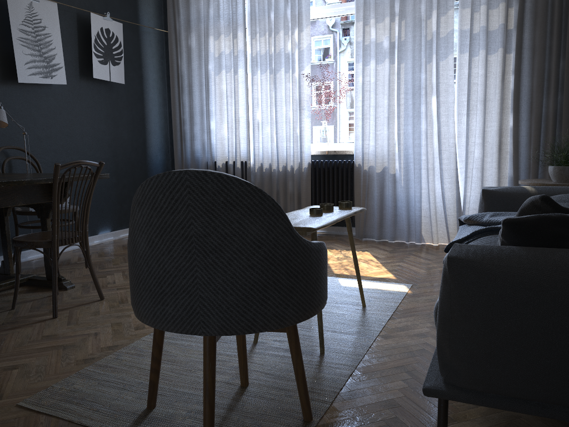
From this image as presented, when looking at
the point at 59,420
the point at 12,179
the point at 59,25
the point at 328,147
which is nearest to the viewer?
the point at 59,420

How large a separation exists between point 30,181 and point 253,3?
3057 mm

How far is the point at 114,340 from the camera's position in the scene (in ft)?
7.44

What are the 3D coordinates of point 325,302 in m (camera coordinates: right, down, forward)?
(0.13, 0.26, 1.57)

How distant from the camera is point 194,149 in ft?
17.6

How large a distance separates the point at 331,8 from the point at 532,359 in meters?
4.43

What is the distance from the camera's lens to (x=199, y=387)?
1.79m

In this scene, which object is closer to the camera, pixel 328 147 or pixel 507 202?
pixel 507 202

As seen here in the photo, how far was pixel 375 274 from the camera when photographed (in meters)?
3.37

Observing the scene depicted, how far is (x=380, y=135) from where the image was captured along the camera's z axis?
445cm

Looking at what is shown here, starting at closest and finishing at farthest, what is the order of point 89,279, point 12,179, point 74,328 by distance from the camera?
point 74,328
point 12,179
point 89,279

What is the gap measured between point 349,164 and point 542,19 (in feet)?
6.30

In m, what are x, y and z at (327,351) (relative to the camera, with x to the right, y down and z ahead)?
(0.18, 0.55, 2.09)

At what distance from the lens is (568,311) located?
1.11 m

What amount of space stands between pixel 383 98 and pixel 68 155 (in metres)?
2.85

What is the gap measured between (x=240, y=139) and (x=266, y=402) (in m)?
3.75

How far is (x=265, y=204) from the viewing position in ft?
4.24

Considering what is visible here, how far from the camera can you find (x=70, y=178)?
2.85 m

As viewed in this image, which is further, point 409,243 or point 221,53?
point 221,53

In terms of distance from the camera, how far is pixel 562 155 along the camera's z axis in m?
3.12

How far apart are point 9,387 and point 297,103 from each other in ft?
11.8

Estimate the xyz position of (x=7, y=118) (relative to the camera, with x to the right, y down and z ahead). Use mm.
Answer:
(-2147, -800, 3819)
